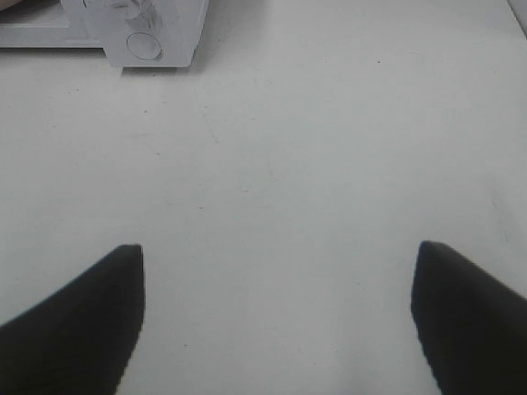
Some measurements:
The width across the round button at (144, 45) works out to 35 mm.
